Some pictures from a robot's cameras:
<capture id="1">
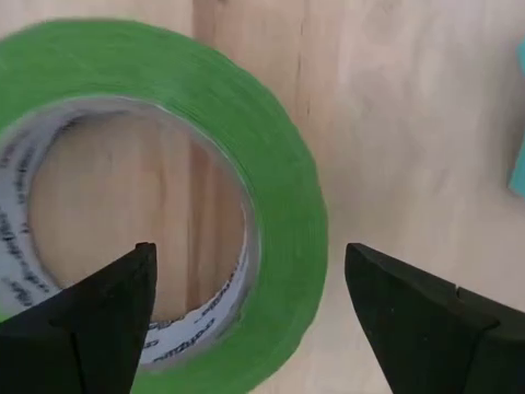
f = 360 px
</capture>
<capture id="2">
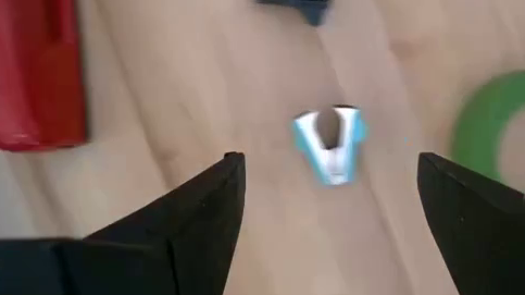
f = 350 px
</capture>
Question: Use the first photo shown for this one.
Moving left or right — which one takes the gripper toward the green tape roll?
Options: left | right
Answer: left

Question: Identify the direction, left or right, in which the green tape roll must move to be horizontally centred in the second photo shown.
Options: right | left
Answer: left

